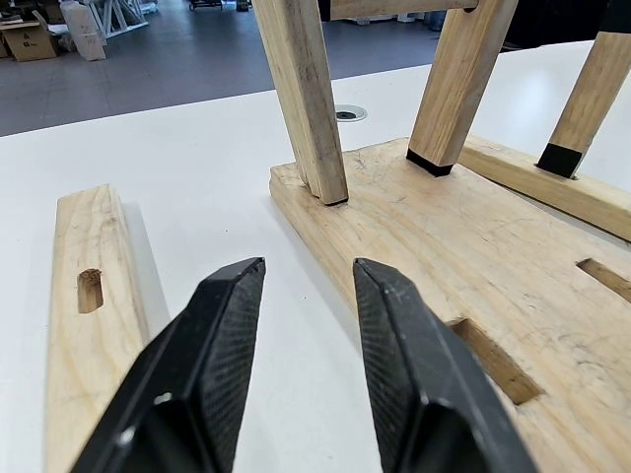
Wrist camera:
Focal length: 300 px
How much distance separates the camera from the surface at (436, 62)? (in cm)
19.9 centimetres.
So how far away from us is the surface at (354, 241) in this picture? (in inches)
6.6 inches.
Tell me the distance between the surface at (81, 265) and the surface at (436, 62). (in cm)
24.8 centimetres.
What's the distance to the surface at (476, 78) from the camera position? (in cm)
18.6 centimetres.
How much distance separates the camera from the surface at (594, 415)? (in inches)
4.0 inches.
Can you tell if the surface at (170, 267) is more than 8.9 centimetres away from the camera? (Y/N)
Y.
